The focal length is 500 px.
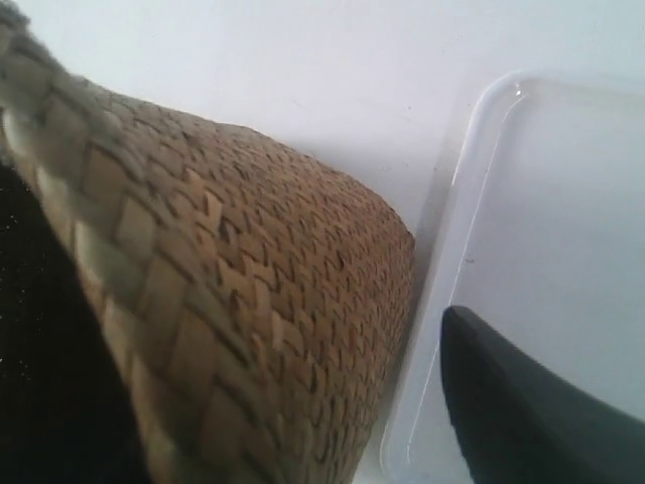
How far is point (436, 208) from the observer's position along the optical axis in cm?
28.3

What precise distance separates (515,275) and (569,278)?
0.03m

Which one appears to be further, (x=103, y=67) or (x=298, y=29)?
(x=103, y=67)

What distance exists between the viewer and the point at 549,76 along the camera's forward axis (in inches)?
10.42

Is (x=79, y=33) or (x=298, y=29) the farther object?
(x=79, y=33)

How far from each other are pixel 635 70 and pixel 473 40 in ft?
0.27

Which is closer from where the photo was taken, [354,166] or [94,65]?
[354,166]

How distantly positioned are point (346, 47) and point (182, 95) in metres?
0.11

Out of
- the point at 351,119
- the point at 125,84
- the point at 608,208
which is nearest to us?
the point at 608,208

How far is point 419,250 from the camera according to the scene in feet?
0.94

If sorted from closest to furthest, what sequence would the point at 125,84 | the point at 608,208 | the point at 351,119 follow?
the point at 608,208 < the point at 351,119 < the point at 125,84

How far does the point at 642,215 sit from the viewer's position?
0.834 feet

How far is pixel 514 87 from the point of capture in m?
0.27

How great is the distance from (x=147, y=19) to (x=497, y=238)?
26.3 centimetres

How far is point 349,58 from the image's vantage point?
295mm

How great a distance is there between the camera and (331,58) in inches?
11.73

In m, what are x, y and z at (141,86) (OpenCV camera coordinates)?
(-0.121, -0.091, 0.336)

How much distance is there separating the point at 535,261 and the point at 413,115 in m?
0.10

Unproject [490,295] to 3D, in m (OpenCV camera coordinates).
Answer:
(0.093, 0.041, 0.276)

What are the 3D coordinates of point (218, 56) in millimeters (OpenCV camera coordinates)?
(-66, -105, 319)

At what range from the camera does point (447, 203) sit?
281mm

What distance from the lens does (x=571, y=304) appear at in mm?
264

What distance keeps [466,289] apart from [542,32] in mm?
143
